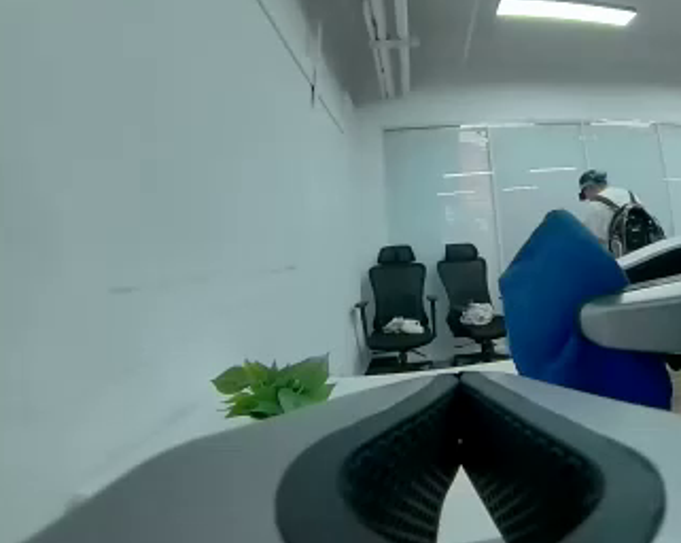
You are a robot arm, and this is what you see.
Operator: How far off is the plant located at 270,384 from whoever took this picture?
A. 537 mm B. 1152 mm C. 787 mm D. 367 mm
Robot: A
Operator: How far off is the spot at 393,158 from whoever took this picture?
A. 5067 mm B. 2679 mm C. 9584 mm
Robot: B
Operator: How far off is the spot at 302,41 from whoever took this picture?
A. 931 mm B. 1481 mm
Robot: B
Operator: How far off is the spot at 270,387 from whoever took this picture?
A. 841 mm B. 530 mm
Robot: B
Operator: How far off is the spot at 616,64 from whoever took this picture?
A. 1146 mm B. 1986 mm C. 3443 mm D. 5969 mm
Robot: B
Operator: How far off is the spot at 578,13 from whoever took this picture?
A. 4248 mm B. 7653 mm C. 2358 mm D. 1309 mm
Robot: D
